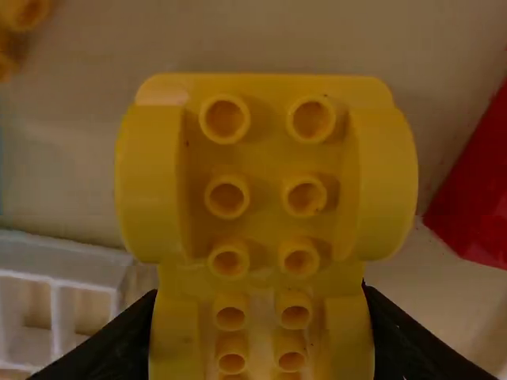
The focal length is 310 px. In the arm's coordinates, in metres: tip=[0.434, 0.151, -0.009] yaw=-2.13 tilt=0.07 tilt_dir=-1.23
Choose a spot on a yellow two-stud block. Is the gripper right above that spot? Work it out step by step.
Yellow two-stud block: at (263, 184)
Spot straight below the gripper: (261, 305)
Error right in the image ≈ 0.000 m
Error up in the image ≈ 0.046 m
Image right, in the arm's axes = (cos(yaw), sin(yaw)) = (cos(-2.13), sin(-2.13)) = (-0.531, -0.848)
Image up, in the arm's axes = (-sin(yaw), cos(yaw)) = (0.848, -0.531)
Move = error right × image right + error up × image up = 0.000 × (-0.531, -0.848) + 0.046 × (0.848, -0.531) = (0.039, -0.024) m
New position = tip + move = (0.434, 0.151) + (0.039, -0.024) = (0.473, 0.127) m
Distance to move = √(0.039² + (-0.024)²) = 0.046 m
Lined up (within 0.02 m)? 0.046 ≥ 0.02, so no
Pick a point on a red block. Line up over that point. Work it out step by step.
Red block: at (467, 211)
Spot straight below the gripper: (261, 305)
Error right in the image ≈ 0.054 m
Error up in the image ≈ 0.033 m
Image right, in the arm's axes = (cos(yaw), sin(yaw)) = (cos(-2.13), sin(-2.13)) = (-0.531, -0.848)
Image up, in the arm's axes = (-sin(yaw), cos(yaw)) = (0.848, -0.531)
Move = error right × image right + error up × image up = 0.054 × (-0.531, -0.848) + 0.033 × (0.848, -0.531) = (-0.001, -0.063) m
New position = tip + move = (0.434, 0.151) + (-0.001, -0.063) = (0.433, 0.088) m
Distance to move = √((-0.001)² + (-0.063)²) = 0.063 m
Lined up already (within 0.02 m)? 0.063 ≥ 0.02, so no
